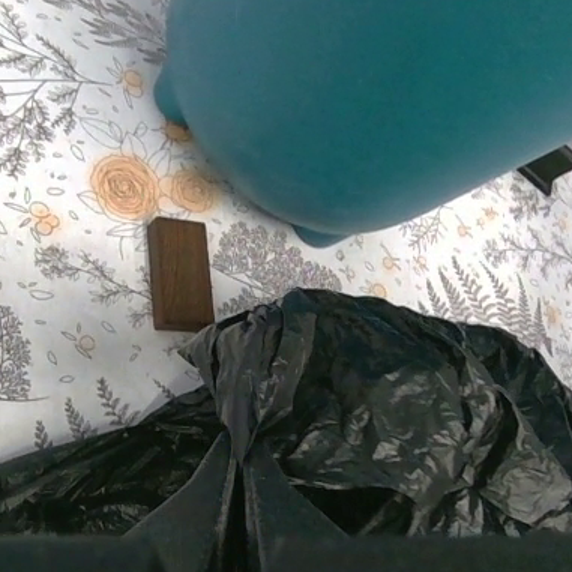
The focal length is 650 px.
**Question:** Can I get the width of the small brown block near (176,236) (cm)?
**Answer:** 3.2

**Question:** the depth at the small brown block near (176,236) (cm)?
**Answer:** 34.6

